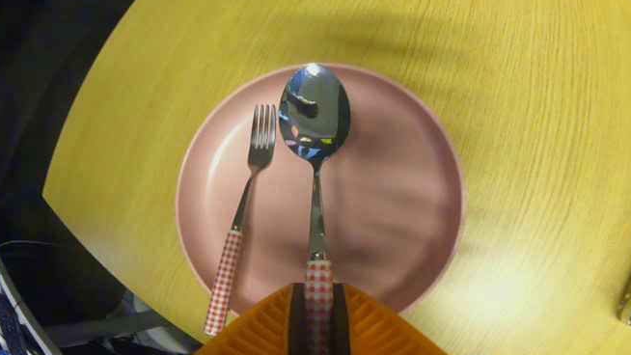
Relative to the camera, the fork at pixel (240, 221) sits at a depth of 227 mm.
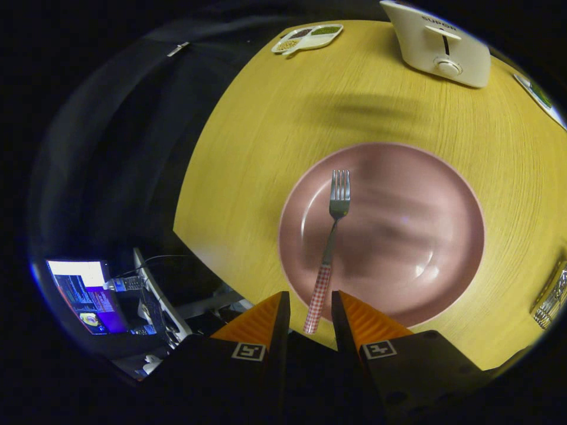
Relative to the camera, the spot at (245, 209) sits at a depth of 288 mm.
